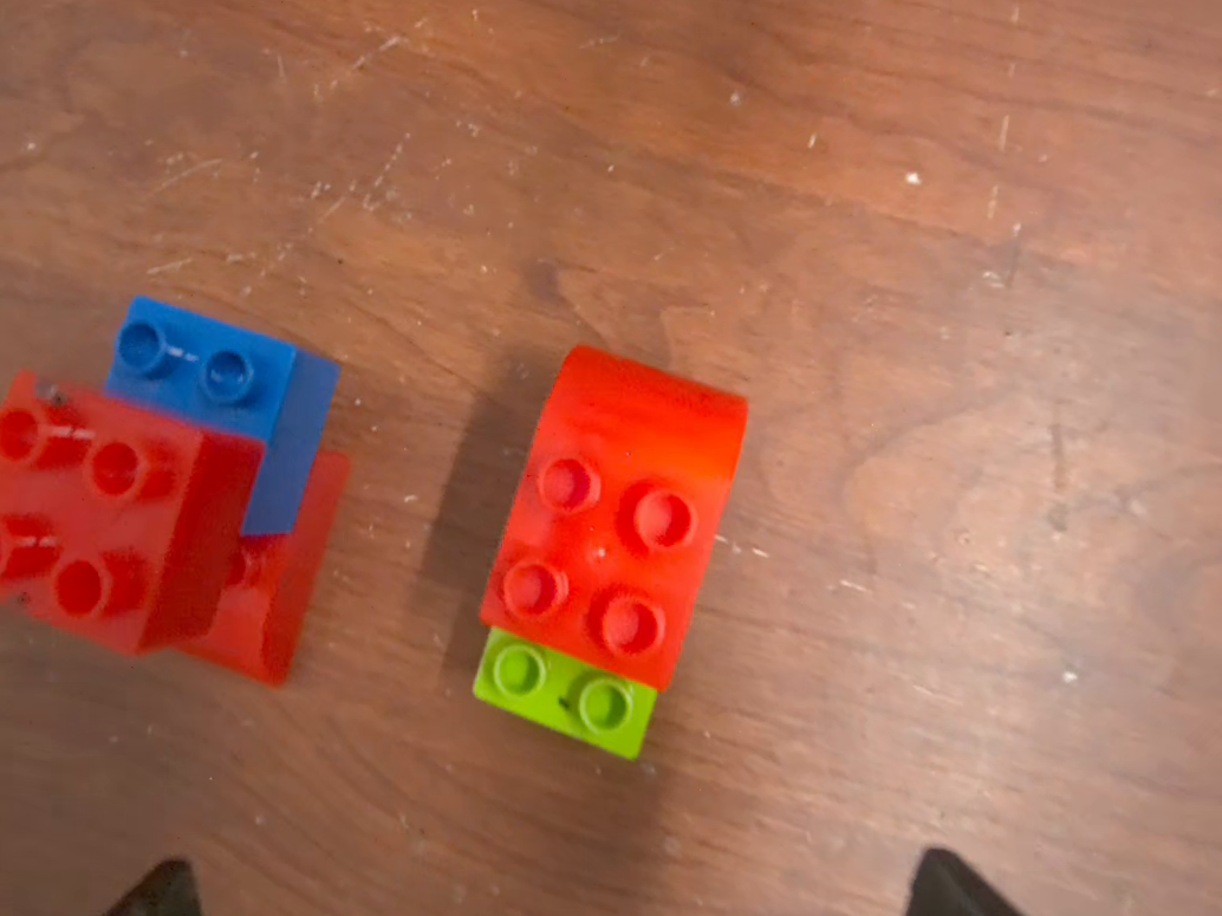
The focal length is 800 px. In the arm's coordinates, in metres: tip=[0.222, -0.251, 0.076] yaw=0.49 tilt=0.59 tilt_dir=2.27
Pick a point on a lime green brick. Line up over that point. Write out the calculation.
Lime green brick: pixel (537, 681)
Spot straight below the gripper: (603, 753)
Error right in the picture ~ -0.011 m
Error up in the picture ~ 0.013 m
Picture right, in the arm's axes = (cos(yaw), sin(yaw)) = (cos(0.49), sin(0.49)) = (0.882, 0.471)
Picture up, in the arm's axes = (-sin(yaw), cos(yaw)) = (-0.471, 0.882)
Move = error right * picture right + error up * picture up = -0.011 * (0.882, 0.471) + 0.013 * (-0.471, 0.882) = (-0.016, 0.006) m
Target = tip + move = (0.222, -0.251) + (-0.016, 0.006) = (0.206, -0.245) m
Length of the move = sqrt((-0.016)**2 + 0.006**2) = 0.017 m
Lined up before moving (within 0.02 m)? 0.017 < 0.02, so yes
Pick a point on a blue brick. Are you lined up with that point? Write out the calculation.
Blue brick: pixel (197, 370)
Spot straight below the gripper: (603, 753)
Error right in the picture ~ -0.065 m
Error up in the picture ~ 0.063 m
Picture right, in the arm's axes = (cos(yaw), sin(yaw)) = (cos(0.49), sin(0.49)) = (0.882, 0.471)
Picture up, in the arm's axes = (-sin(yaw), cos(yaw)) = (-0.471, 0.882)
Move = error right * picture right + error up * picture up = -0.065 * (0.882, 0.471) + 0.063 * (-0.471, 0.882) = (-0.087, 0.025) m
Target = tip + move = (0.222, -0.251) + (-0.087, 0.025) = (0.135, -0.226) m
Length of the move = sqrt((-0.087)**2 + 0.025**2) = 0.091 m
Lined up (within 0.02 m)? 0.091 >= 0.02, so no
